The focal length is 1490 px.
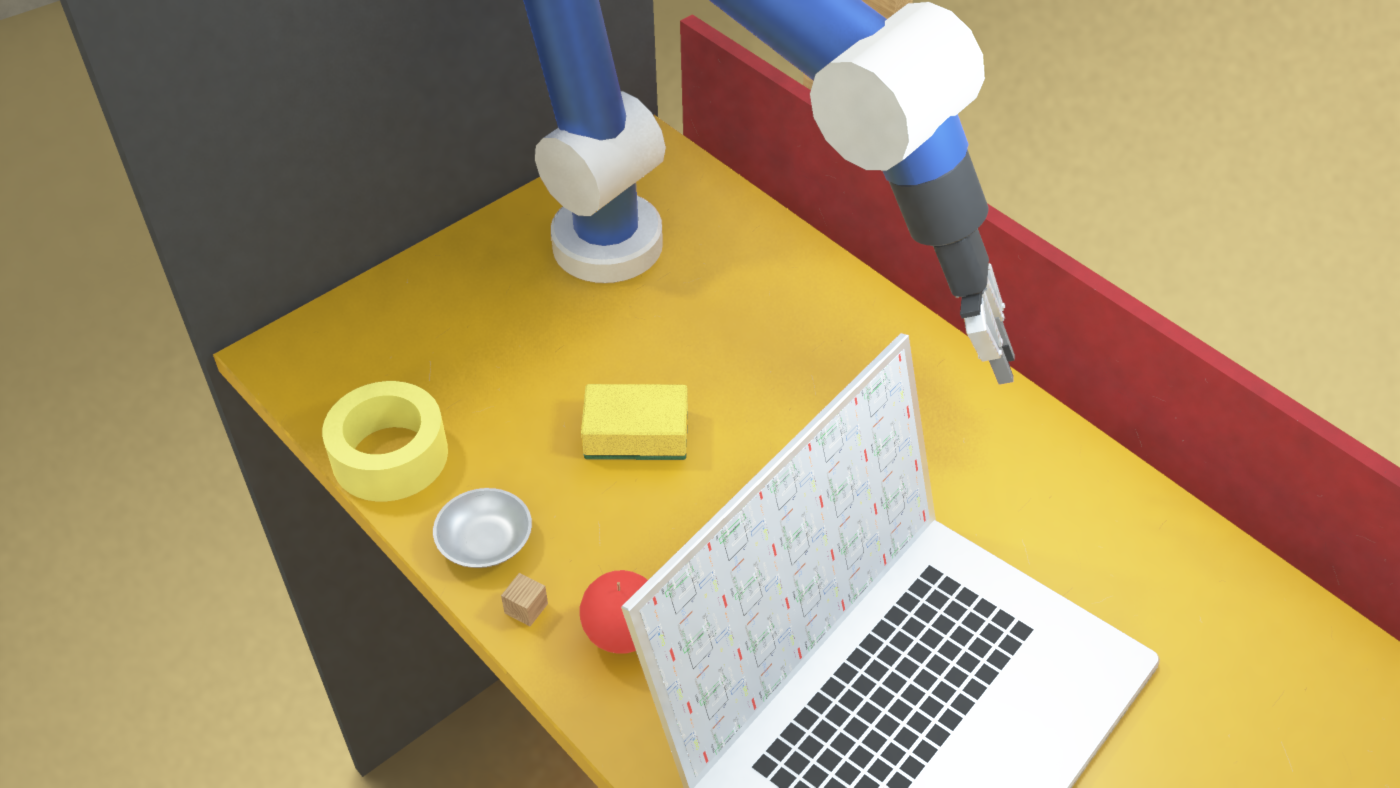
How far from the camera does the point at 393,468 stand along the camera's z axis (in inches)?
55.43

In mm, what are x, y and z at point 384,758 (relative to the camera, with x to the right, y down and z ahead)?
(-483, 558, 2279)

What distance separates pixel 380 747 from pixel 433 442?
98.6cm

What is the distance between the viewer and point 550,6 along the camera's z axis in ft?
4.708

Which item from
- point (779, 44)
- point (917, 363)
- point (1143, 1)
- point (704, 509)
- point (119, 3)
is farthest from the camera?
point (1143, 1)

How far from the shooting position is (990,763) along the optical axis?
1.232 metres

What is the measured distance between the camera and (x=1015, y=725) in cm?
125.5

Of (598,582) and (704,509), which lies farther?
(704,509)

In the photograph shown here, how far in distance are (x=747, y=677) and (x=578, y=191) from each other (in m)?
0.576

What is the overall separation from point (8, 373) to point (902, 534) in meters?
2.121

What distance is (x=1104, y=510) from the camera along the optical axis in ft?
4.661

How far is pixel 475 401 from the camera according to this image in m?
1.526

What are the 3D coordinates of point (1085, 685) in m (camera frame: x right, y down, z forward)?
(0.331, 0.251, 1.280)

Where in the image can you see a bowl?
(482,527)

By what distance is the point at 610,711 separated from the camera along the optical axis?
1.283 meters

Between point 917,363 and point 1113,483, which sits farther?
point 917,363

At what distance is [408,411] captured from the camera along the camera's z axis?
1.479 metres

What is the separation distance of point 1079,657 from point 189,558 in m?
1.735
